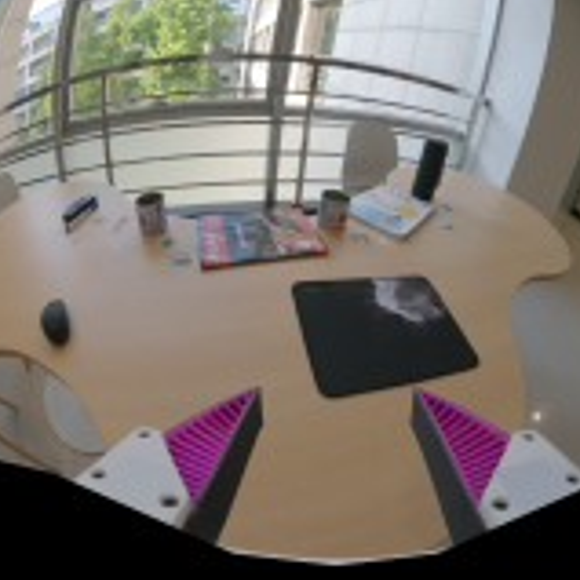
**Question:** Guess how far the black mouse mat at <381, 333> is from the lens. Answer in meters. A rough figure will do.
**Answer:** 0.53 metres

**Question:** What's the distance from my viewpoint to the white box at <392, 213>, in meters? A rough figure will do.
**Answer:** 0.85 metres

**Question:** I'm checking: the cup at <151, 217> further than 1 metre from the camera?
**Answer:** no

**Question:** Which is farther from the spot the photo was taken from, the point at <118, 282> or the flat magazine at <257, 238>?
**Answer:** the flat magazine at <257, 238>

**Question:** Tell me how far into the scene the dark speaker at <428, 173> sits, measured from the camera. Answer in meters. A rough figure will do.
**Answer:** 0.91 metres

**Question:** Find the distance between the wooden table at <184, 326> and the camera. Answer in meters. A rough figure will do.
**Answer:** 0.51 metres

